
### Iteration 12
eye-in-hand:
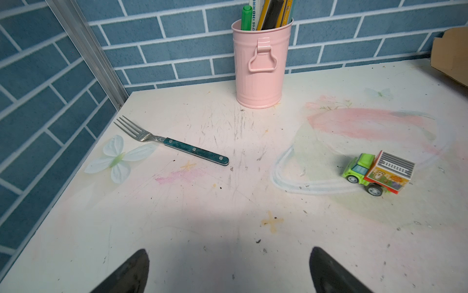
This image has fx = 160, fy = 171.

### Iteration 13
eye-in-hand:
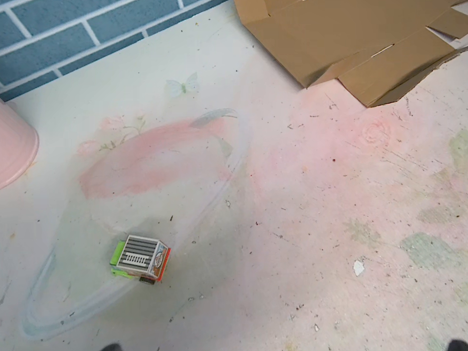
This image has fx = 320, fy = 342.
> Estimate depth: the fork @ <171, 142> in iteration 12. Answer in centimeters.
It's roughly 27.4 cm from the lens.

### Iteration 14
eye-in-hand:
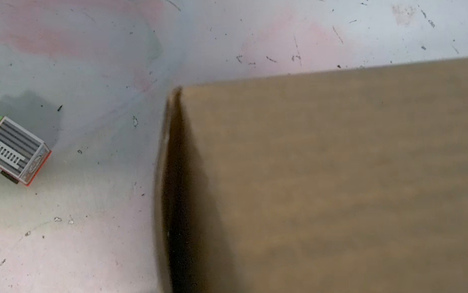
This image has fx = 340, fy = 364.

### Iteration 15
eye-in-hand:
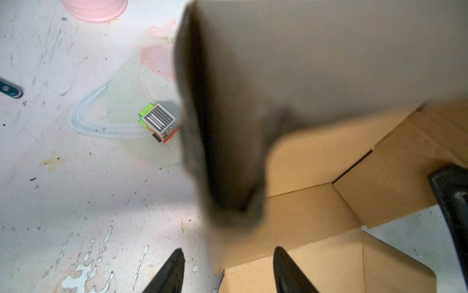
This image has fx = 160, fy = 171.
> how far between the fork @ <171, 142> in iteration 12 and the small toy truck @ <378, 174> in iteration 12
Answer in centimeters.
I get 27.6 cm.
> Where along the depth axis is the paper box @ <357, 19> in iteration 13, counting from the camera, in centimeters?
43.1 cm or so.
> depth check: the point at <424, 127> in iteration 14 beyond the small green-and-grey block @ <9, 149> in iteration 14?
Nope
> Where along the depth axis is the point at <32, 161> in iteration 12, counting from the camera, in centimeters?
Roughly 25.8 cm from the viewpoint.
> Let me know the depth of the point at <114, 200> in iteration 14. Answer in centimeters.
23.9 cm, roughly.
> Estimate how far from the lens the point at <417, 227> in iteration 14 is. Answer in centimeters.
Approximately 5.8 cm.
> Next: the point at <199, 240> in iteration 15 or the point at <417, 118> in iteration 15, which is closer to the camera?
The point at <417, 118> in iteration 15 is nearer the lens.
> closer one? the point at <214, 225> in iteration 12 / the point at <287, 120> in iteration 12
The point at <214, 225> in iteration 12, by the look of it.
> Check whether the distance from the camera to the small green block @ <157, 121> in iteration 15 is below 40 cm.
Yep
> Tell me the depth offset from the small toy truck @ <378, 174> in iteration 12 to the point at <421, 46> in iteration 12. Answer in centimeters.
19.6 cm behind.
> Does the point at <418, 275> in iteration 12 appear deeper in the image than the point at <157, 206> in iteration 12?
Nope
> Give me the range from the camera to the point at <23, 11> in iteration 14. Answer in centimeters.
The point at <23, 11> in iteration 14 sits about 24.6 cm away.
